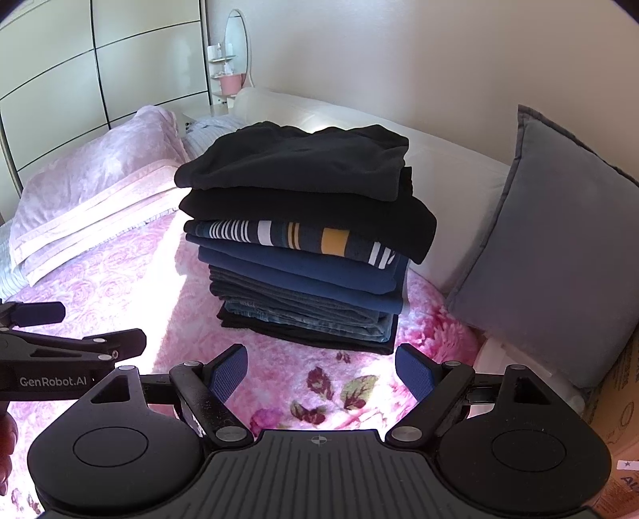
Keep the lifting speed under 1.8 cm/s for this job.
[request] Please report the distance between the lens and pixel column 308, row 288.
[reply] 0.448 metres
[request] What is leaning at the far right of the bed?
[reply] It is a gray cushion with darker edges.
[request] Depth of pixel column 97, row 301 minus depth of pixel column 277, row 316?
[reply] 0.131 metres
[request] Find the depth of the white headboard near column 447, row 168.
[reply] 0.574 metres
[request] Answer this for the image: pixel column 554, row 269 closer to the camera than pixel column 144, row 215? Yes or no?
[reply] Yes
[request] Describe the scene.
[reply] A stack of folded dark clothes sits on a bed with a pink floral cover. Pillows, a gray cushion and a white headboard surround it, and a paneled wardrobe stands at the upper left. Black robotic gripper parts fill the foreground.
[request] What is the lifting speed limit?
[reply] 1.8 cm/s
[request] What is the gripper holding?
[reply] The gripper in the foreground is open and holding nothing.
